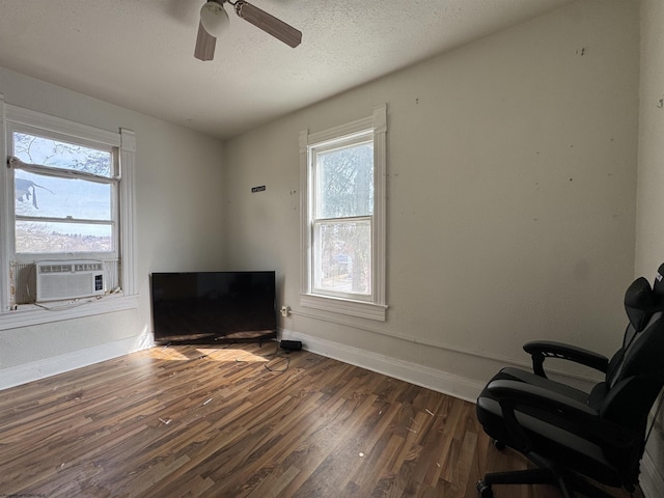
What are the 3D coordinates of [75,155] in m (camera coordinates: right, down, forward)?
(-2.55, -0.93, 2.66)

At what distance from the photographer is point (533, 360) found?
1571mm

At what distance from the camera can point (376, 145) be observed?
2451 mm

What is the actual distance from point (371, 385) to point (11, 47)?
3.82m

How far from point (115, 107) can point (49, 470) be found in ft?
10.5

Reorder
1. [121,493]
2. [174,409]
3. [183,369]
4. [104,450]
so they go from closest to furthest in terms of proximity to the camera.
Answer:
[121,493], [104,450], [174,409], [183,369]

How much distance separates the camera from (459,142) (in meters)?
2.07

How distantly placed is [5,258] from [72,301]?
591 millimetres

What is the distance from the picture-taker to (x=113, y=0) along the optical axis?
161 cm

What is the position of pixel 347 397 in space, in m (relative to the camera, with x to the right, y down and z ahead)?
(0.12, 1.17, 2.11)

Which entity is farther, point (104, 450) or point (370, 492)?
point (104, 450)

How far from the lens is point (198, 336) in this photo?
10.2 ft

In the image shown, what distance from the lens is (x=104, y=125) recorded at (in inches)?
111

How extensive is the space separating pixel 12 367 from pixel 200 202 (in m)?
2.33

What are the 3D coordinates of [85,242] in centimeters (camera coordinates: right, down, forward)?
(-250, -7, 271)

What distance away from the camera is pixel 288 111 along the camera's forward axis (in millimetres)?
3066

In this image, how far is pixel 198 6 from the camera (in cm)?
167

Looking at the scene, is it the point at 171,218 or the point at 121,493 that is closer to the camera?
the point at 121,493

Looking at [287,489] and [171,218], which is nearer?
[287,489]

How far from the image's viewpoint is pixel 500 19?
5.88 ft

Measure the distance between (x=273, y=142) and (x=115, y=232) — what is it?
6.63 feet

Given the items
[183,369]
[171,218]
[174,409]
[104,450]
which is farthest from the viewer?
[171,218]

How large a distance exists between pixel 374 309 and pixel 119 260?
110 inches
